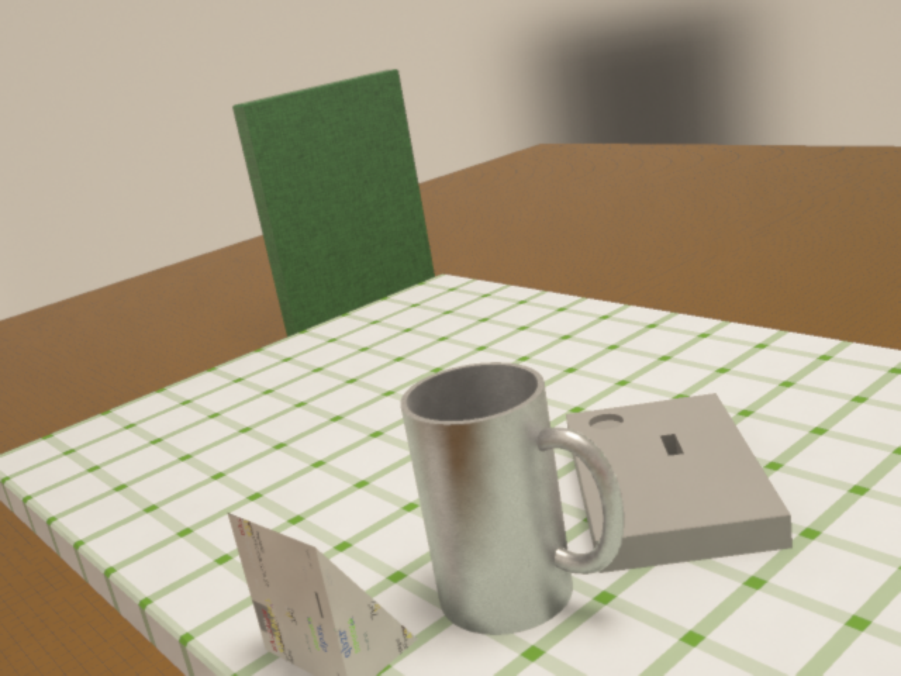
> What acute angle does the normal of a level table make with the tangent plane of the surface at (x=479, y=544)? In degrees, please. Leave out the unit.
0
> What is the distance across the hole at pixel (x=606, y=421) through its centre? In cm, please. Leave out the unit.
2
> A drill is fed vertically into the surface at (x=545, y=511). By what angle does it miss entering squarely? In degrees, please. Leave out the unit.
90
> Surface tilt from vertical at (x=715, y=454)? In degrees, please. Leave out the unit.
90
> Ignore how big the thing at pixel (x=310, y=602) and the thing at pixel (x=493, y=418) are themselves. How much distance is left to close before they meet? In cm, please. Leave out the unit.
2
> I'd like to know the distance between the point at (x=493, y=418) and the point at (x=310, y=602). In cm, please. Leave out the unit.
12
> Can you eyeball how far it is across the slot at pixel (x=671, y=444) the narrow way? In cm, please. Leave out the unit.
1
